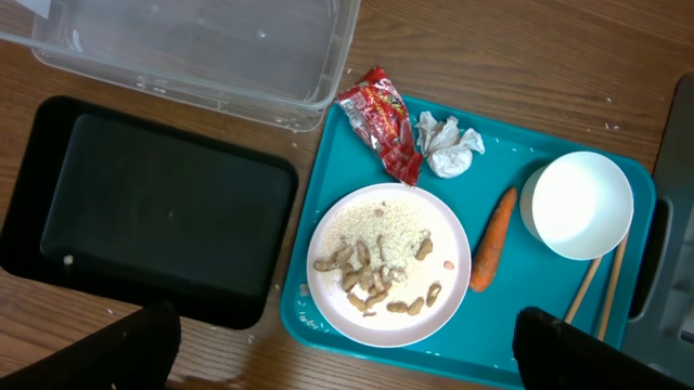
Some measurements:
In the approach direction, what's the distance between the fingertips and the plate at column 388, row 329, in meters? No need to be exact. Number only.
0.23

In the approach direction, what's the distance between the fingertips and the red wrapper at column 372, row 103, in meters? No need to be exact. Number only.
0.32

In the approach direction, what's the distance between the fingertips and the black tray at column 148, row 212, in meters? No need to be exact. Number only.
0.27

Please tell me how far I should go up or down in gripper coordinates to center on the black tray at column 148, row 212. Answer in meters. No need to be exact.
down: 0.12

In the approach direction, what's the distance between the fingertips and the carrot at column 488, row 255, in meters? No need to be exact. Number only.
0.26

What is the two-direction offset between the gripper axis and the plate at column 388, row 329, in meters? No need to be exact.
right: 0.05, then down: 0.25

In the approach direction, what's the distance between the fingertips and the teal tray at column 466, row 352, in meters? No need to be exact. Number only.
0.23

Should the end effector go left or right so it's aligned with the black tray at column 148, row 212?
left

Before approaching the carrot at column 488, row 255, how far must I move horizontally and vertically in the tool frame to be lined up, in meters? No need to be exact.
right: 0.16, then down: 0.16

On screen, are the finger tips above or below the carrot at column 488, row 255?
below

